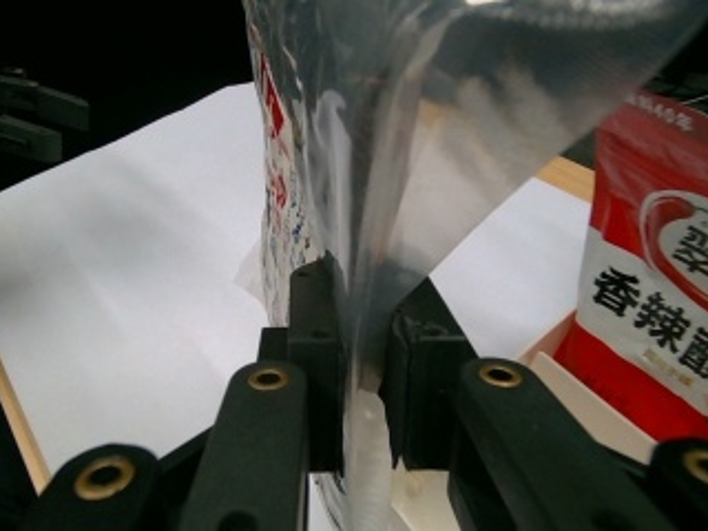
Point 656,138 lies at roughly 9 inches from the camera.
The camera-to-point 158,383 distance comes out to 14 inches.
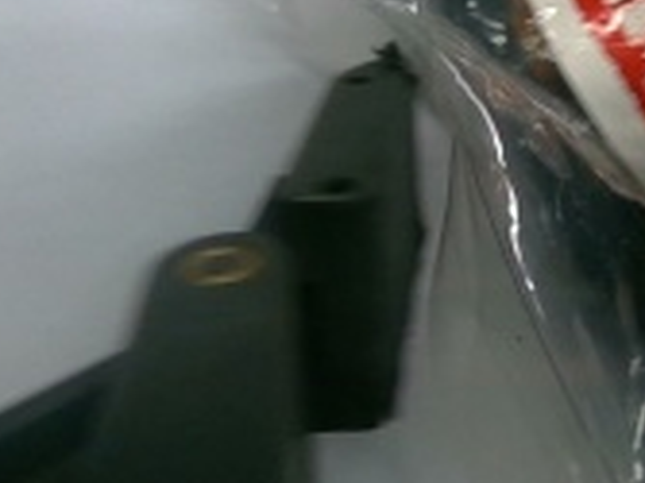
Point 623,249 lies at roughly 4 inches from the camera.
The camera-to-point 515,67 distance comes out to 4 inches.
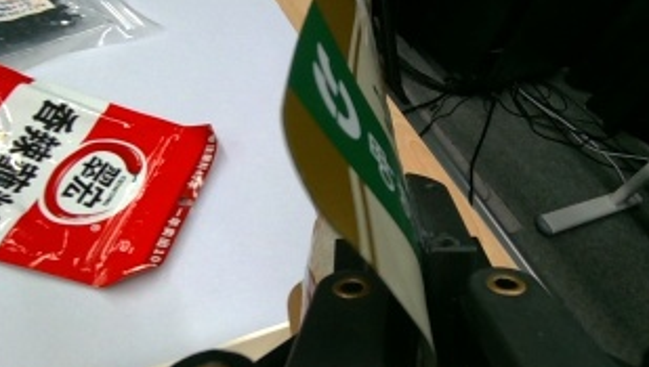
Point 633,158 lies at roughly 68 inches from the camera.
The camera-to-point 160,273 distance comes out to 13 inches.
